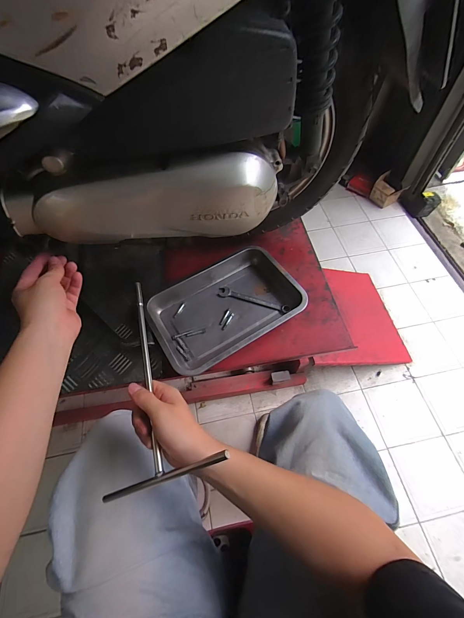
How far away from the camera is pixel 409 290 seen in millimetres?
1290

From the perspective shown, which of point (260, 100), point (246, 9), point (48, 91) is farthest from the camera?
point (260, 100)

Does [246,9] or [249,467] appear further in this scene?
[249,467]

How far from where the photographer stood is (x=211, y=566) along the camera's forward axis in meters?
0.451

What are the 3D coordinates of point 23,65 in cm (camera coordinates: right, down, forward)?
(-15.5, -18.1, 21.3)

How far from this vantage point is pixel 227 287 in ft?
2.188

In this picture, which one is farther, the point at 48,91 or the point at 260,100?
the point at 260,100

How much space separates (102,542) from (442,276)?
4.982ft

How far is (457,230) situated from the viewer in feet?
5.232

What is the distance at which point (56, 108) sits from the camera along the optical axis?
0.237m

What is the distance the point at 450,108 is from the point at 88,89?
61.38 inches

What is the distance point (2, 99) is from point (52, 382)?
0.280m

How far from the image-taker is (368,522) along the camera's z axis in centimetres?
33.3

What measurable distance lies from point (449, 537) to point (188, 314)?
3.327ft

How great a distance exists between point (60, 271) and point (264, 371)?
769 millimetres

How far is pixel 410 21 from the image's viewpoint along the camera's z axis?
35.9 centimetres

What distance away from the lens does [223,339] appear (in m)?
0.600

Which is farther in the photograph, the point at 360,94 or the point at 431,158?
the point at 431,158

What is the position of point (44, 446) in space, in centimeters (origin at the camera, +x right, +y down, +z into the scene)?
(-21.1, 15.5, 32.2)

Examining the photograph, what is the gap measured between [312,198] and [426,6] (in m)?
0.304

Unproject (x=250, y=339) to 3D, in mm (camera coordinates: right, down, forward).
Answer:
(35, 58, 555)

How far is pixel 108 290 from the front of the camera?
0.646 meters

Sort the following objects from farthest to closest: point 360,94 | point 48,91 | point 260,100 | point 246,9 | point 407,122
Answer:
point 407,122 → point 360,94 → point 260,100 → point 246,9 → point 48,91
